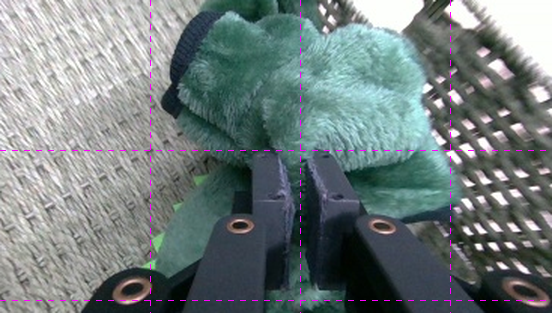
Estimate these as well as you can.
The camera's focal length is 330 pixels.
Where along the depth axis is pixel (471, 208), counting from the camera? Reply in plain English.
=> Pixel (471, 208) sits about 0.194 m away.
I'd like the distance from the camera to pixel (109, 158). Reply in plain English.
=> The depth is 0.195 m.
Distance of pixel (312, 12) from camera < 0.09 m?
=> No
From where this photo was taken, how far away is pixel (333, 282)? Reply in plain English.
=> Roughly 0.084 m from the viewpoint.
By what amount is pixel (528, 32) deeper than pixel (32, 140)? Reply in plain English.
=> About 0.109 m further away.
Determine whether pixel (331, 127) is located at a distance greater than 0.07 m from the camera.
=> Yes
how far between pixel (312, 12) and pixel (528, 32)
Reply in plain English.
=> Approximately 0.227 m.
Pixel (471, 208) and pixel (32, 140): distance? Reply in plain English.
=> Just about 0.263 m.
